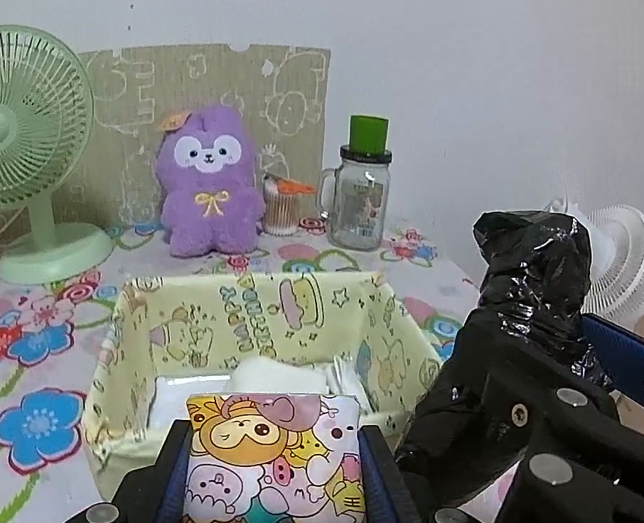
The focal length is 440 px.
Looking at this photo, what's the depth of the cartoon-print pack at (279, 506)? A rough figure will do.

4 in

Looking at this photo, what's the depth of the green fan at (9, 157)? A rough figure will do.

15 in

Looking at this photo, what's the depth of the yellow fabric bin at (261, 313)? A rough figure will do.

13 in

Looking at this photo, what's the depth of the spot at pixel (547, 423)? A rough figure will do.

3 in

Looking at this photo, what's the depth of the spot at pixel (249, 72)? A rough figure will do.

25 in

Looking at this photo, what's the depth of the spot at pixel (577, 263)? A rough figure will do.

5 in

